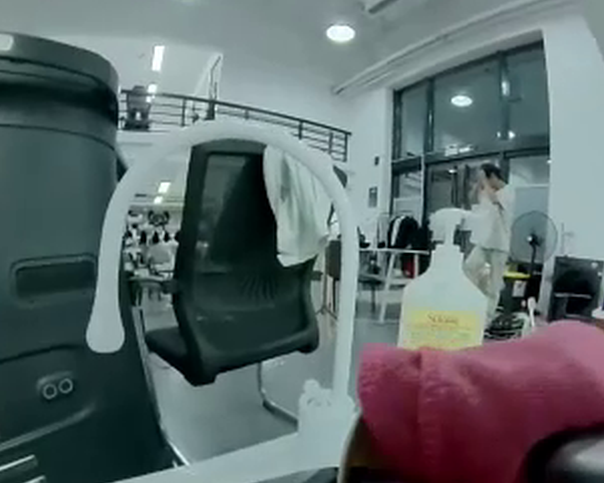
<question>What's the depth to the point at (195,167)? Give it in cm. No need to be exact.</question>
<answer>Approximately 69 cm</answer>
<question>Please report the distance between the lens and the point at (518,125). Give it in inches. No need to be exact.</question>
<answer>Approximately 178 in</answer>
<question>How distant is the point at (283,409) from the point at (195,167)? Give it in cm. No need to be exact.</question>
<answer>Approximately 114 cm</answer>
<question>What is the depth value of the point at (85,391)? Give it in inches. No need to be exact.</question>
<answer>Approximately 16 in</answer>
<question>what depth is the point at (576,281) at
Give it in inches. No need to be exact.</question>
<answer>Approximately 116 in</answer>
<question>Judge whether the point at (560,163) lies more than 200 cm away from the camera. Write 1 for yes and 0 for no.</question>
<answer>1</answer>
